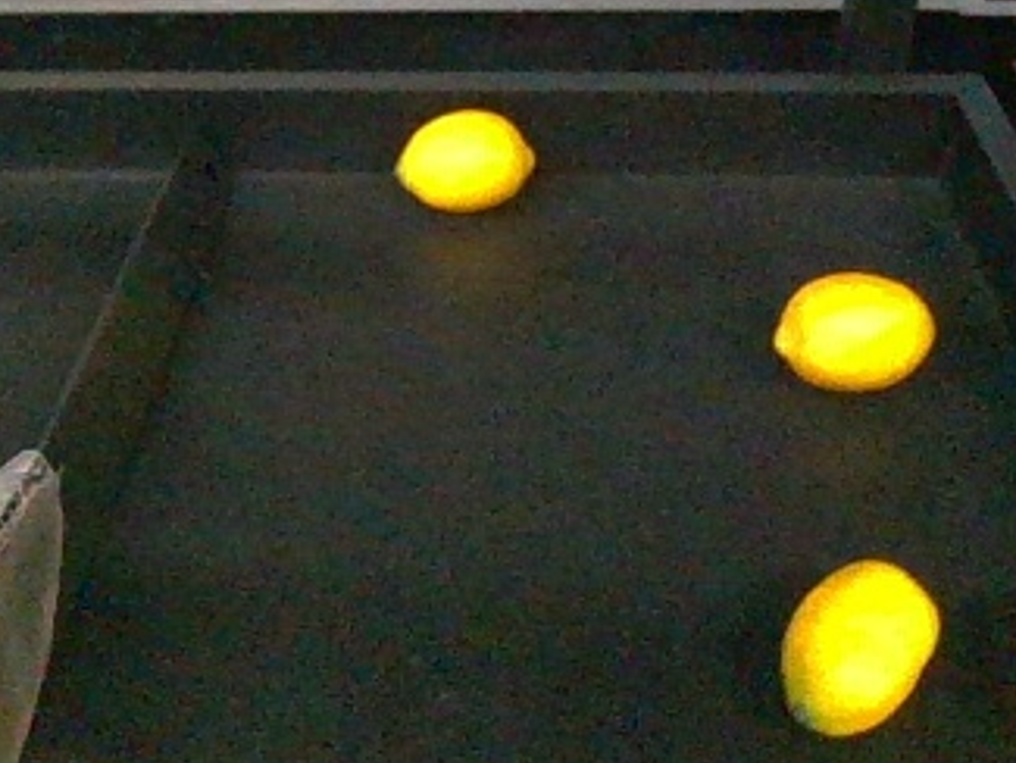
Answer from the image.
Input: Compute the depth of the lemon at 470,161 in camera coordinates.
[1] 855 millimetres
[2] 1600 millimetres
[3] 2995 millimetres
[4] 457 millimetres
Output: 1
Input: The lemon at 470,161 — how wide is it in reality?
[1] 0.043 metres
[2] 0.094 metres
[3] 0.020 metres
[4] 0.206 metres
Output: 2
